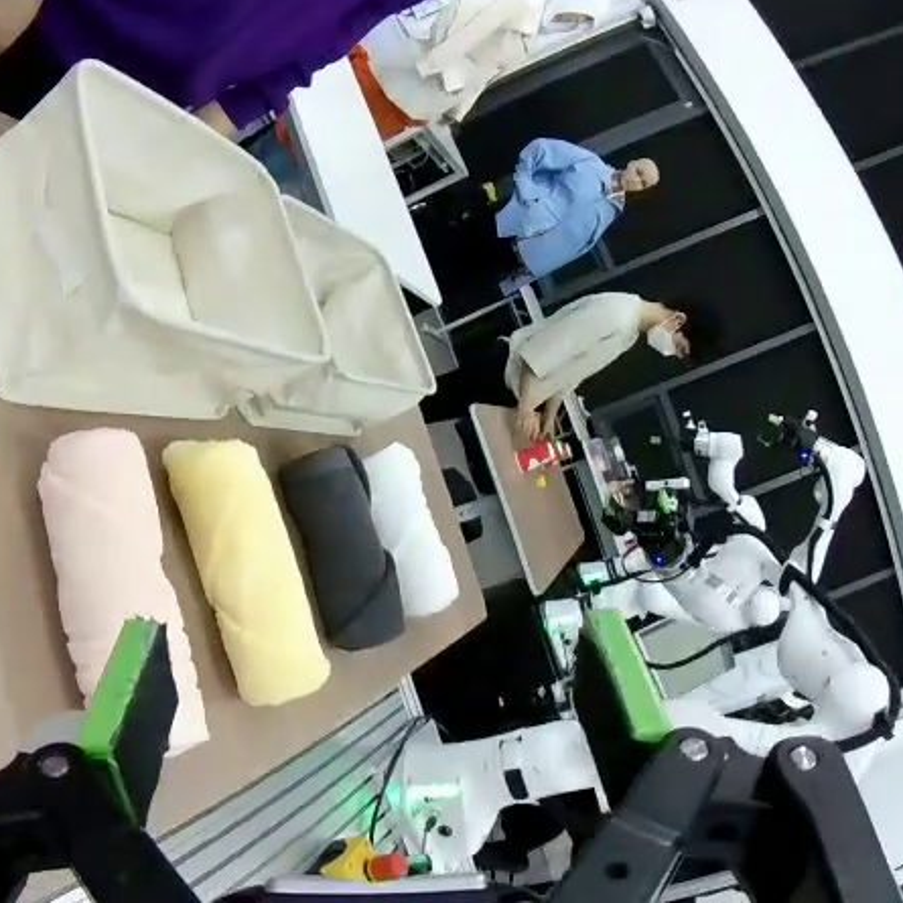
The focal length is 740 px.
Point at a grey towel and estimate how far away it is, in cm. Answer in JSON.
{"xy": [323, 485], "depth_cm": 72.9}
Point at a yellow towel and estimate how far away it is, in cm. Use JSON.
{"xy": [242, 552], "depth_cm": 56.4}
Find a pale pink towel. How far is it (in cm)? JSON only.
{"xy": [94, 481], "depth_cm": 44.3}
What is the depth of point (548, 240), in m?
3.023
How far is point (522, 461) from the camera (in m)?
2.282
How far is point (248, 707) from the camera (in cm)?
58.1
